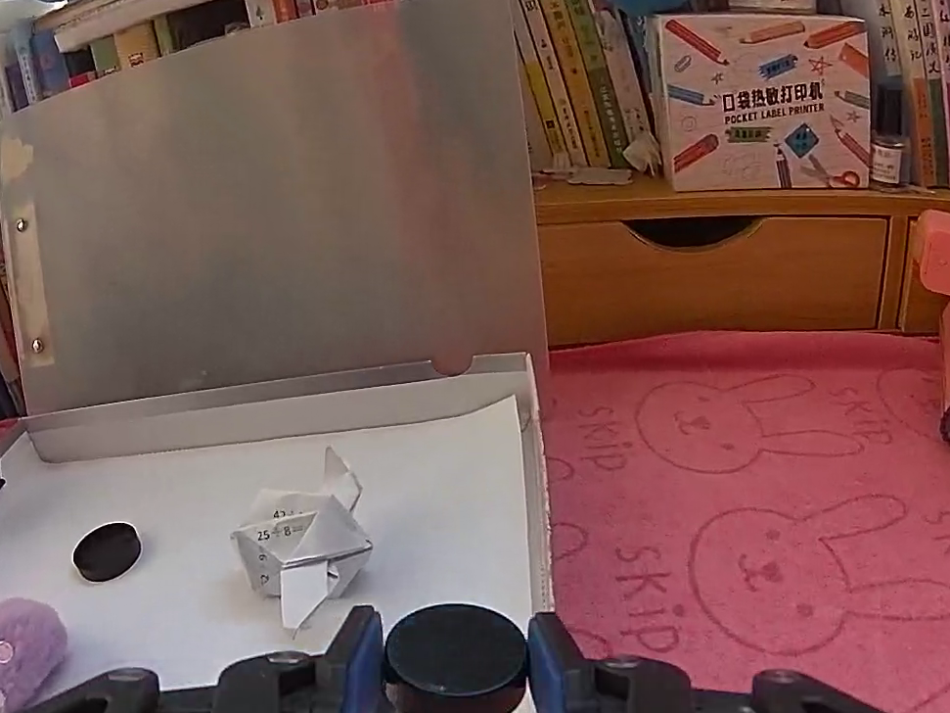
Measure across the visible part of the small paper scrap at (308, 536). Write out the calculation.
Actual size ~ 5.4 cm
Endpoints: (251, 583), (359, 496)
Size in the image = sqrt((359 - 251)**2 + (583 - 496)**2) = 139 px
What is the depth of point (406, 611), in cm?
26.0
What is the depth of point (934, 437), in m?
0.299
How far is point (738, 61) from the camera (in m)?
0.312
